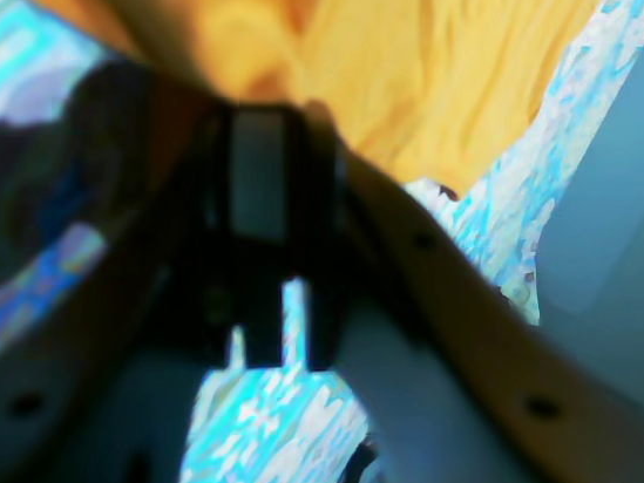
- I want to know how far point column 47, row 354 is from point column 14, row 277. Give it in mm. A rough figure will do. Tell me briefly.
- It's about 66 millimeters.
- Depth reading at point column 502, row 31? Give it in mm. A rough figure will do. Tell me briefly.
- The camera is 257 millimeters from point column 502, row 31.
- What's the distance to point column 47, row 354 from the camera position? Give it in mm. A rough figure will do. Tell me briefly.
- Estimated at 65 millimeters.
